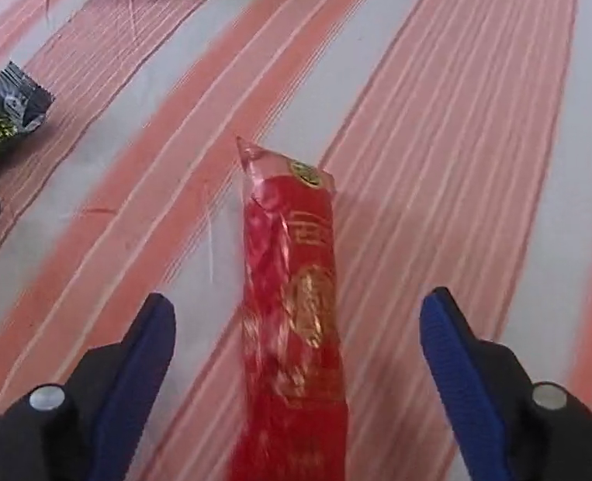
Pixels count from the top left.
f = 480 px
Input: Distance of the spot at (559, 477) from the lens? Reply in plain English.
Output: Looking through the camera, the spot at (559, 477) is about 2.3 inches away.
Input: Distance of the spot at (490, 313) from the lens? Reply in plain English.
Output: Looking through the camera, the spot at (490, 313) is about 5.9 inches away.
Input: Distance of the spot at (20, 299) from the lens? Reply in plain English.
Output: Looking through the camera, the spot at (20, 299) is about 6.7 inches away.
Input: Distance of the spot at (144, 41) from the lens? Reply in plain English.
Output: Looking through the camera, the spot at (144, 41) is about 9.1 inches away.
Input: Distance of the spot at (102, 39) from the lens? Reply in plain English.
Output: Looking through the camera, the spot at (102, 39) is about 9.4 inches away.
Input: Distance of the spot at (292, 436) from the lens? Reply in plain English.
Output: Looking through the camera, the spot at (292, 436) is about 4.7 inches away.
